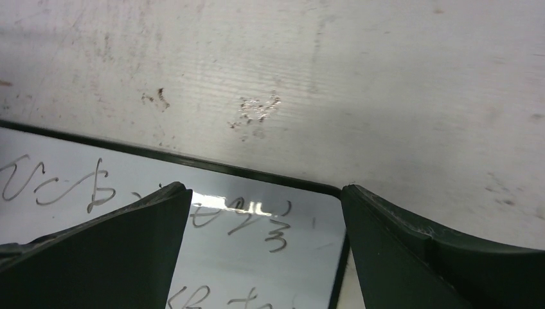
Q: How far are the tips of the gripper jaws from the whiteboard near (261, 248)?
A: 67 millimeters
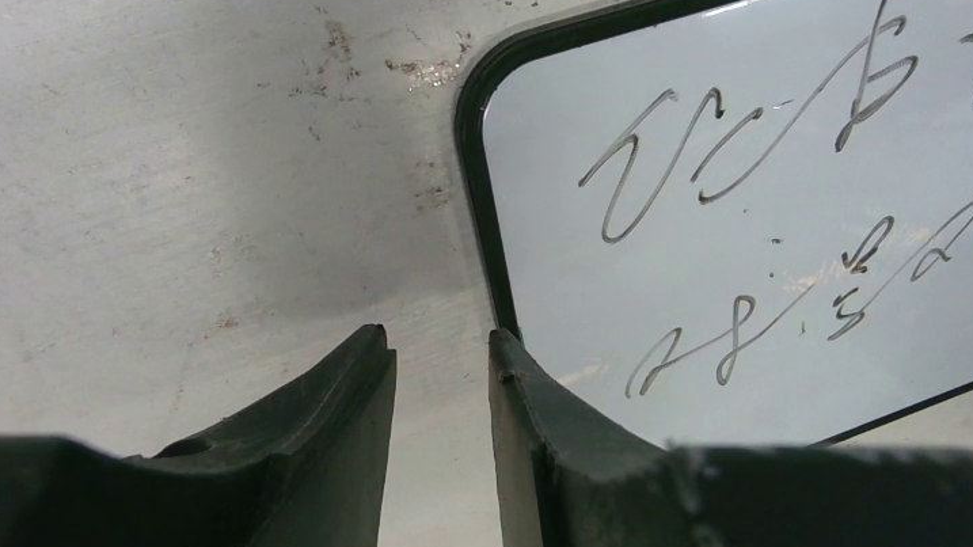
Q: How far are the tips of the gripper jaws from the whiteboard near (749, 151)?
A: 103 millimeters
